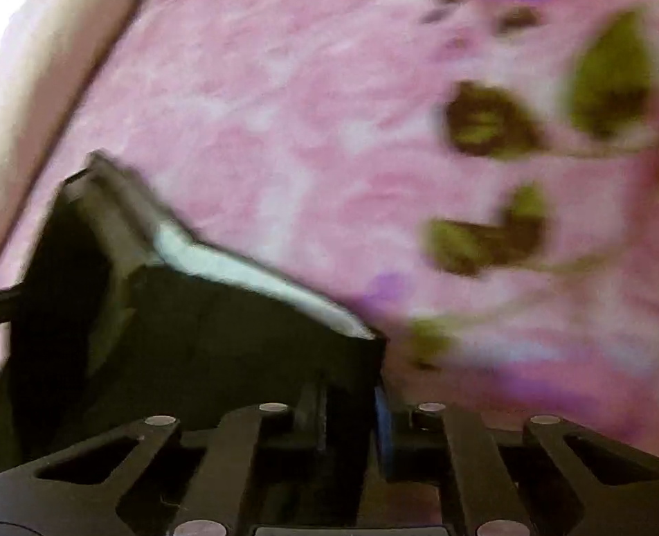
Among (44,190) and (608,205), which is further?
(44,190)

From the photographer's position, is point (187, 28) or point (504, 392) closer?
point (504, 392)

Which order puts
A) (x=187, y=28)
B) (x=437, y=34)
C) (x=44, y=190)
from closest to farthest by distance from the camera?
(x=437, y=34)
(x=187, y=28)
(x=44, y=190)

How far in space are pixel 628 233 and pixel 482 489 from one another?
15.5cm

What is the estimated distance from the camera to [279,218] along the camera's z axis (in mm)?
297

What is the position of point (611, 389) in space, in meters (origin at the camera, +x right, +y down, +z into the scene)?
(0.103, 0.045, 0.166)

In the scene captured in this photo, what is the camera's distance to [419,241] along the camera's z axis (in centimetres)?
23.6

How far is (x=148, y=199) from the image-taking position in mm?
381

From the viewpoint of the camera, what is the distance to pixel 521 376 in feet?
0.619

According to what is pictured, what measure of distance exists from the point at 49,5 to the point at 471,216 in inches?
28.15

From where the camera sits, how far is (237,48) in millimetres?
404

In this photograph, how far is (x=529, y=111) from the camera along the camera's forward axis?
0.222 m

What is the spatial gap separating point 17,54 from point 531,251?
2.553 ft

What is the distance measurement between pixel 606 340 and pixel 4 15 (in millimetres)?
1949

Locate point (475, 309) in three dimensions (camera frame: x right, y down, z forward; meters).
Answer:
(0.061, 0.017, 0.210)

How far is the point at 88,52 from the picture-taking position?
63.3cm

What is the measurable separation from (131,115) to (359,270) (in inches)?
14.23

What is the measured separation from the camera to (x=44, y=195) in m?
0.603

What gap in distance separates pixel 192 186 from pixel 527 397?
276 millimetres

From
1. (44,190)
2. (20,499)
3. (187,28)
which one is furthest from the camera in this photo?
(44,190)

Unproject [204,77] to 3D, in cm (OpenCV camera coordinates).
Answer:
(-10.9, -16.5, 42.0)

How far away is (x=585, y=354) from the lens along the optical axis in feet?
0.579

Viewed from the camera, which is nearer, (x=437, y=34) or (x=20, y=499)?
(x=20, y=499)
